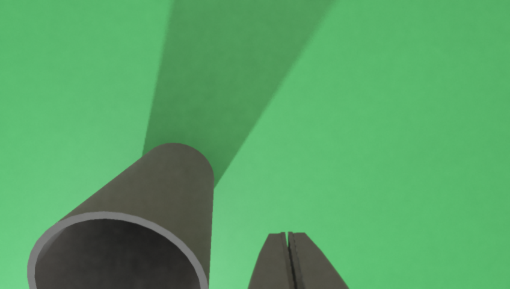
From fingertips to the cup at pixel x=130, y=248, what's the distance (centimeters)? -> about 10.9cm
How far does the hand need to go straight ahead to be even with the spot at pixel x=262, y=229 (centimeters)? -> about 10.5cm
In the approach direction, what's the distance between the fingertips and the spot at pixel x=310, y=15 (centimeters)? -> about 9.9cm
Determine the left-right offset of the spot at pixel x=310, y=15 from the fingertips. In centimeters, please. -> right 2.0cm
